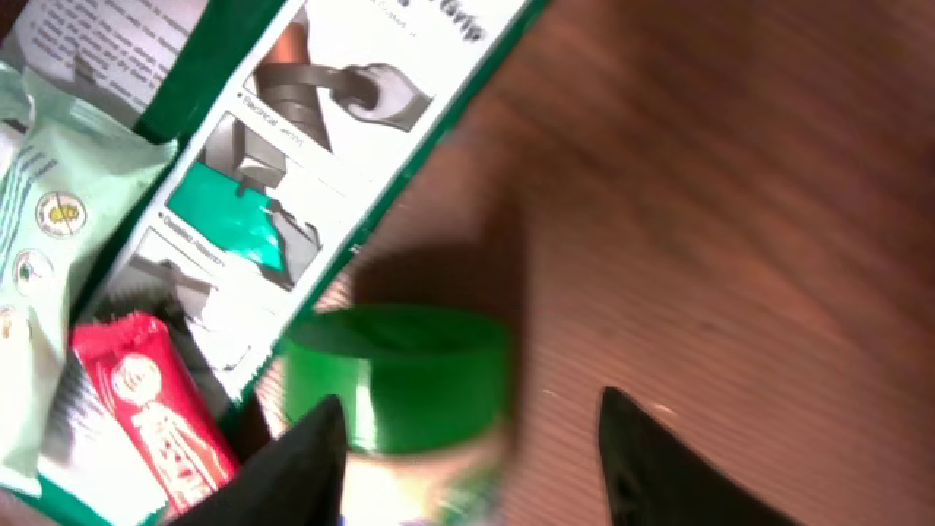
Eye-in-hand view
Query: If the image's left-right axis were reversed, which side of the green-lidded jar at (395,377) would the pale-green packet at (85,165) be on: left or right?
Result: right
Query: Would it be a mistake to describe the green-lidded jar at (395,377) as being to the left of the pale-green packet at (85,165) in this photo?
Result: yes
